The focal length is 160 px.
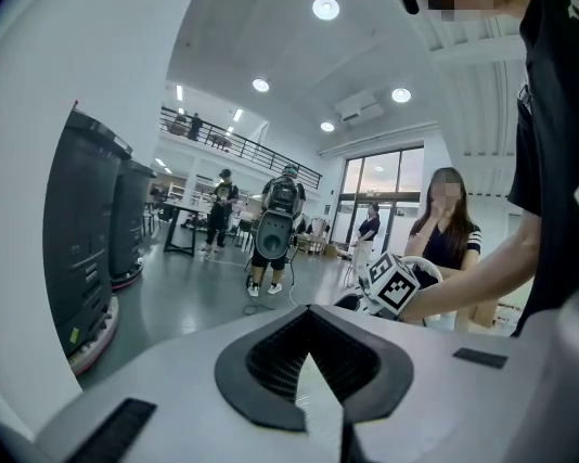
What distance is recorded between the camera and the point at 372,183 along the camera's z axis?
5.62 metres

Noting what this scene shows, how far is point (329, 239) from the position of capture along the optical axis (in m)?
6.80

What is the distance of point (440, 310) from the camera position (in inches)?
8.64

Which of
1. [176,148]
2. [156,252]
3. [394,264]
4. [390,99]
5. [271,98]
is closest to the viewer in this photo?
[394,264]

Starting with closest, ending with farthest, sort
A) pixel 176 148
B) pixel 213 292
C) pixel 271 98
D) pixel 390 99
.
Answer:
pixel 213 292, pixel 390 99, pixel 176 148, pixel 271 98

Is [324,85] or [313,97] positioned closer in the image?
[324,85]

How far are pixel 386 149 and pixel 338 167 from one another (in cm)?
224.5

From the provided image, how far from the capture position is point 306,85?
4.38 m

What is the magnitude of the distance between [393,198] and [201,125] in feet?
23.56

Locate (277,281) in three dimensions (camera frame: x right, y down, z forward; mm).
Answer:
(-154, 602, 1942)

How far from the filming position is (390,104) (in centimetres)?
386.4

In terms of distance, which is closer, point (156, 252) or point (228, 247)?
point (156, 252)

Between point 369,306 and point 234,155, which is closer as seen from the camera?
point 369,306

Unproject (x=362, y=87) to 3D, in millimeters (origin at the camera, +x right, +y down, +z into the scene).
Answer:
(2209, -4549, 3792)

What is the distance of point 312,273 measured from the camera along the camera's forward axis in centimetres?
323.0

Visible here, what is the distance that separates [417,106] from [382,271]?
246.64 inches

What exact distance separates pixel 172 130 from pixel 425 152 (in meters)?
8.18

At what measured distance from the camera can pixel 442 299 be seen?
8.54 inches

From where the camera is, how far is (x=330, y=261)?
5.05 metres

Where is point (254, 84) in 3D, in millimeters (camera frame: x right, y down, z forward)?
(-1210, -4616, 4064)

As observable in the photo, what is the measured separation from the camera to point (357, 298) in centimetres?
31.3

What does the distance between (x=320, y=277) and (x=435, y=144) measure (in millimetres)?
5060

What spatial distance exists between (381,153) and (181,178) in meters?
7.72
